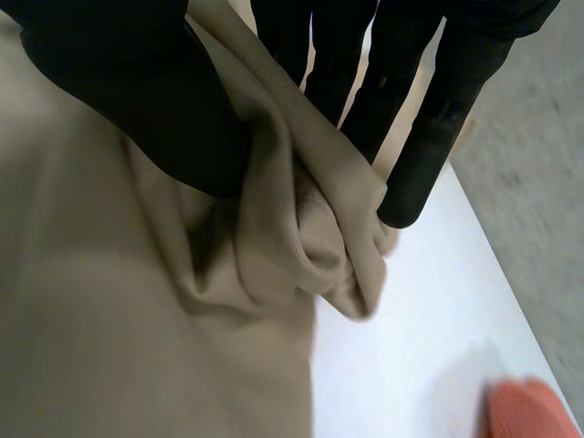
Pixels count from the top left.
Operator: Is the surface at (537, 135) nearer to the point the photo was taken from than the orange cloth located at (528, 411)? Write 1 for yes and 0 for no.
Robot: 0
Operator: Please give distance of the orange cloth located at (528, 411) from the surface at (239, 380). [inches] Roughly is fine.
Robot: about 11 inches
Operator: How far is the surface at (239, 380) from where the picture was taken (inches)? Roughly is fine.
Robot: about 6 inches
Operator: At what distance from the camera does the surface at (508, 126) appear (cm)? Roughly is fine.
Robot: about 57 centimetres
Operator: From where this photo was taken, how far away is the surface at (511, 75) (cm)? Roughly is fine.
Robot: about 56 centimetres
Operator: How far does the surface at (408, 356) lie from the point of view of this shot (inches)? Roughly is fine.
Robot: about 11 inches
